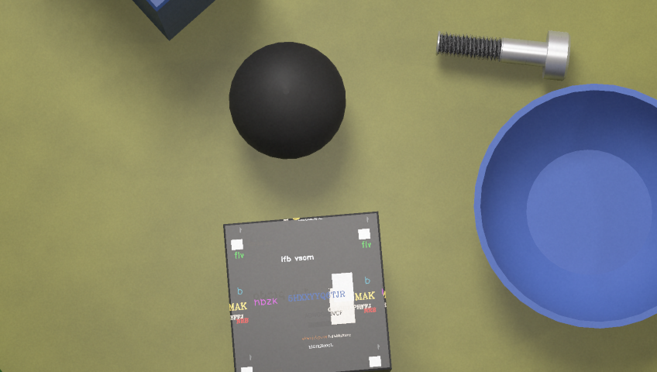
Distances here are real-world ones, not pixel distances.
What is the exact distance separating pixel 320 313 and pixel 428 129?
0.541 feet

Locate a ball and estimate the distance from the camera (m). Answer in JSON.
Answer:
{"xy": [287, 100], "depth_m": 0.985}

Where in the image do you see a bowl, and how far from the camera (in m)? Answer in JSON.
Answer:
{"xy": [575, 205], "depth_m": 1.029}

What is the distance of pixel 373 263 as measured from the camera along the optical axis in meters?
0.904

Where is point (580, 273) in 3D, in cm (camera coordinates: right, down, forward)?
(11.8, 4.1, 102.6)

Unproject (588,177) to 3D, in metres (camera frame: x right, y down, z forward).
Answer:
(0.122, -0.004, 1.031)

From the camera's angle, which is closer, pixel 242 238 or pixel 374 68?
pixel 242 238

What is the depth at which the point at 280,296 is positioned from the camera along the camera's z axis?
90.3cm

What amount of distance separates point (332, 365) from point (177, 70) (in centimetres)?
20.5

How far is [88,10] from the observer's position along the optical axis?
1045 millimetres

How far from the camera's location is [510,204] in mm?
1024

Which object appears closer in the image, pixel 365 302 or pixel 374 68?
pixel 365 302

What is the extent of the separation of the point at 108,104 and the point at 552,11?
215 millimetres

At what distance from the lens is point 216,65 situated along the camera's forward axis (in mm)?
1042

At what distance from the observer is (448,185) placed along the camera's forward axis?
1035 millimetres

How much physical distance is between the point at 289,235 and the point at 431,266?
14.1 centimetres

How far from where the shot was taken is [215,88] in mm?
1041

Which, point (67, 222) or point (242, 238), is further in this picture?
point (67, 222)

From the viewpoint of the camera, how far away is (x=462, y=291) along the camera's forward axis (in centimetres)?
102.9
